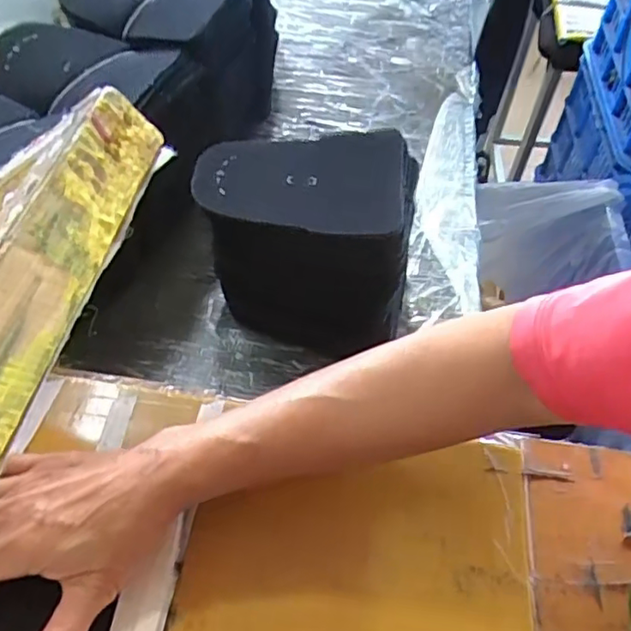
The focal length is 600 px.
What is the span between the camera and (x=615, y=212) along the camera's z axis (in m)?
0.840

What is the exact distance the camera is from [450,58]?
733 mm

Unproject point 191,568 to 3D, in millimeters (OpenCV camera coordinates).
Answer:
(-70, 143, 341)

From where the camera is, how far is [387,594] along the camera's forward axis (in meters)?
0.338

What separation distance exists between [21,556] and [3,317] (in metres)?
0.192

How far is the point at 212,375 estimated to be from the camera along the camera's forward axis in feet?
1.550

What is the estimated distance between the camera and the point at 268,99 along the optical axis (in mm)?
655

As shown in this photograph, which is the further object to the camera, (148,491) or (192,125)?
(192,125)

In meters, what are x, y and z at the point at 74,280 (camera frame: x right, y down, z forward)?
(-0.079, -0.011, 0.198)

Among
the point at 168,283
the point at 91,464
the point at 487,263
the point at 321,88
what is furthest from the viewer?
the point at 487,263

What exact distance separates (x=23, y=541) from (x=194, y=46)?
1.189 ft

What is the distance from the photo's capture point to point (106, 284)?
49.1 cm

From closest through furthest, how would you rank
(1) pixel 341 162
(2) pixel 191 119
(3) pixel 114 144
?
(3) pixel 114 144 < (1) pixel 341 162 < (2) pixel 191 119

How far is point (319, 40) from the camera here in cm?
75.7

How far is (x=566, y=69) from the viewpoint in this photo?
1237 mm

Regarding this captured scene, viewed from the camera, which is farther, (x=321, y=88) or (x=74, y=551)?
(x=321, y=88)

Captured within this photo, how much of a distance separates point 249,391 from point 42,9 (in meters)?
0.404

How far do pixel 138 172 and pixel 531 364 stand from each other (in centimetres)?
20.6

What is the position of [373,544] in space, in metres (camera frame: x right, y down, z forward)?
(0.034, 0.135, 0.355)

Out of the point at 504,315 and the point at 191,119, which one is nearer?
the point at 504,315

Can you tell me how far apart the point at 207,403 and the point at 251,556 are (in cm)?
10.6

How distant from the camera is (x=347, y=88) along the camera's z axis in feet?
2.306
